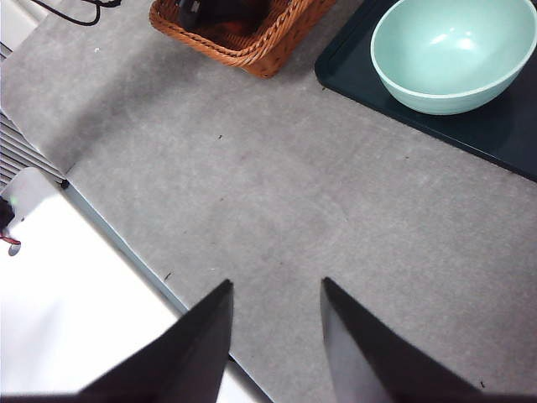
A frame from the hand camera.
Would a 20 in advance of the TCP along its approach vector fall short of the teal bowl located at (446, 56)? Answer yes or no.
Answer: No
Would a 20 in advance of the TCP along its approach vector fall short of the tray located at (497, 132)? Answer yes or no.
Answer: No
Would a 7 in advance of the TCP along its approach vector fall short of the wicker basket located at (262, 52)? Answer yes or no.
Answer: Yes
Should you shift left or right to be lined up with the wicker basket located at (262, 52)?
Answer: Left
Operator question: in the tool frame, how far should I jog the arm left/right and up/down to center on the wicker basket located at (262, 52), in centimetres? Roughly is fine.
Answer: Left: 1 cm / up: 7 cm
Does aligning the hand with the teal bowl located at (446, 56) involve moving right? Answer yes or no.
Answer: Yes
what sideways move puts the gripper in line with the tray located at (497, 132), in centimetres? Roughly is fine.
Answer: Right: 18 cm
